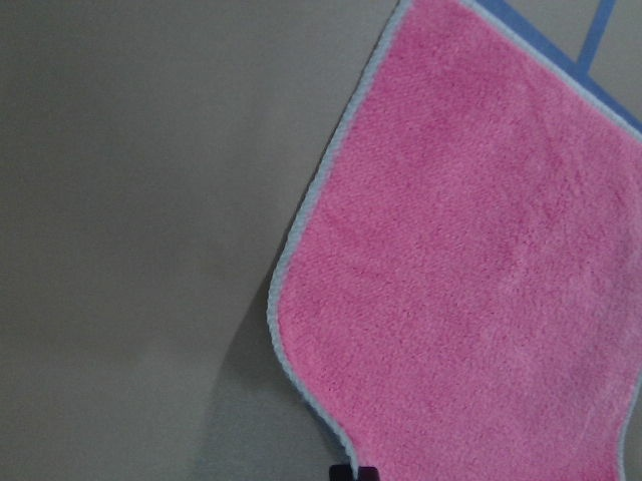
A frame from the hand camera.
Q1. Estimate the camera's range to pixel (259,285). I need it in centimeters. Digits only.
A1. 20.7

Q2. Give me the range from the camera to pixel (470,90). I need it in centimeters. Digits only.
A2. 23.8

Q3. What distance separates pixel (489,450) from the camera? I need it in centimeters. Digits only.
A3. 24.3

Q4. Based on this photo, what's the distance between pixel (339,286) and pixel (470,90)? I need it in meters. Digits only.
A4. 0.122

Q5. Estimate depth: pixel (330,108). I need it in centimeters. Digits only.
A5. 21.7

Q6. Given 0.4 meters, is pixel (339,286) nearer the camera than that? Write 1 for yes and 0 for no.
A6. 1

